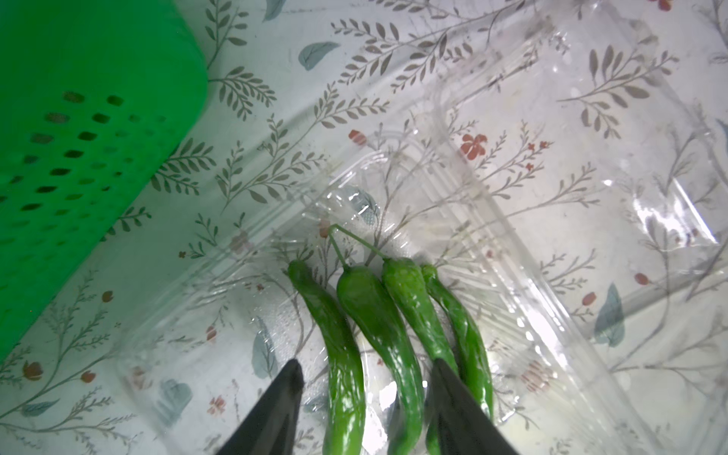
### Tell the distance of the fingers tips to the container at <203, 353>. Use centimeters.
approximately 10.3 centimeters

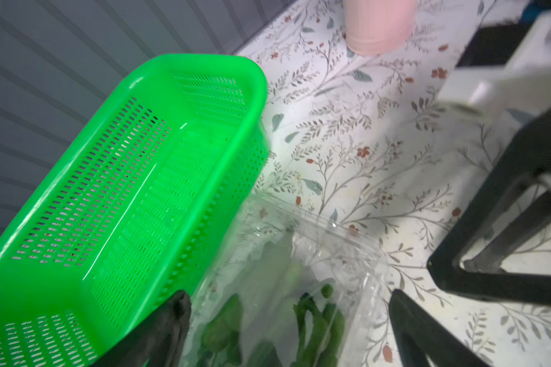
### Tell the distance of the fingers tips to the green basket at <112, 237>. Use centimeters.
approximately 35.8 centimeters

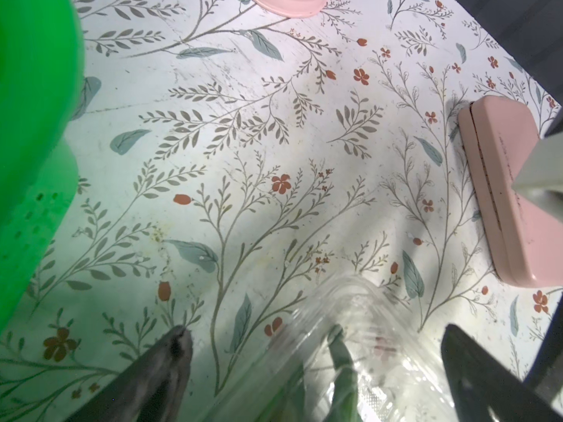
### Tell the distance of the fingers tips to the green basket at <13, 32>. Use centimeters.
approximately 12.5 centimeters

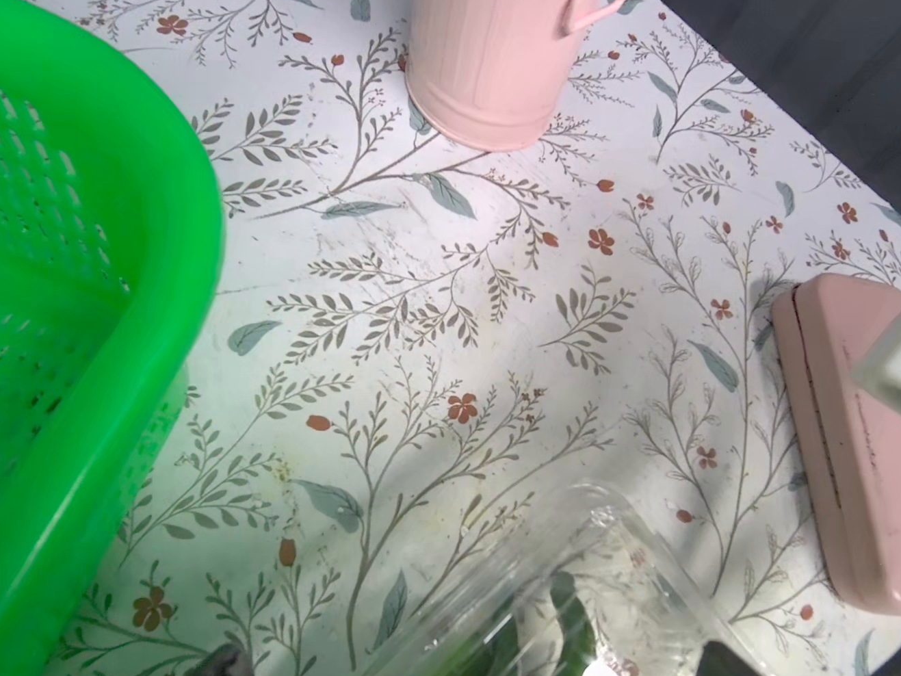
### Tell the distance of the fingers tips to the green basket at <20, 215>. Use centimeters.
approximately 20.4 centimeters

